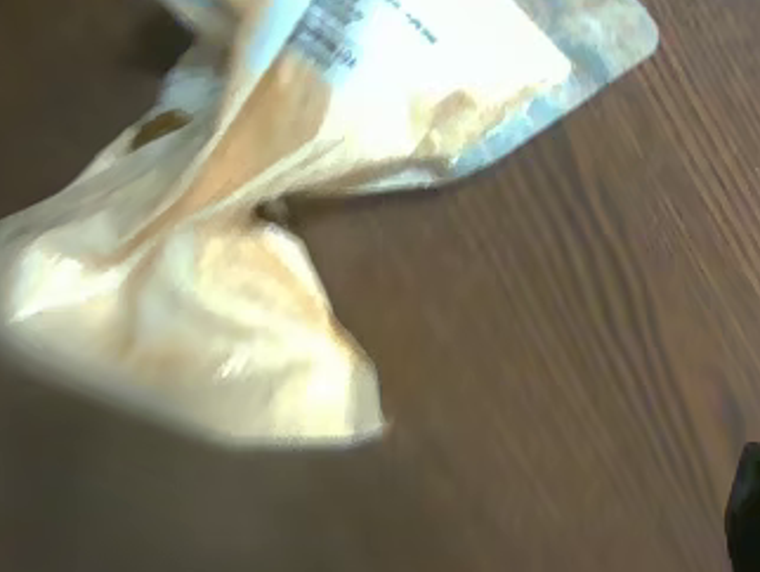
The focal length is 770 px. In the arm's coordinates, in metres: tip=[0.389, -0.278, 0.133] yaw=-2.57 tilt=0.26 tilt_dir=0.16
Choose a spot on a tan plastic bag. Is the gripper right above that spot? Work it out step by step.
Tan plastic bag: pixel (409, 17)
Spot straight below the gripper: (448, 187)
Gap right in the picture ≈ -0.010 m
Gap up in the picture ≈ 0.048 m
Picture right, in the arm's axes = (cos(yaw), sin(yaw)) = (cos(-2.57), sin(-2.57)) = (-0.841, -0.541)
Picture up, in the arm's axes = (-sin(yaw), cos(yaw)) = (0.541, -0.841)
Move = gap right × picture right + gap up × picture up = -0.010 × (-0.841, -0.541) + 0.048 × (0.541, -0.841) = (0.034, -0.035) m
Goal = tip + move = (0.389, -0.278) + (0.034, -0.035) = (0.423, -0.313) m
Length of the move = √(0.034² + (-0.035)²) = 0.049 m
Lined up (within 0.02 m)? 0.049 ≥ 0.02, so no
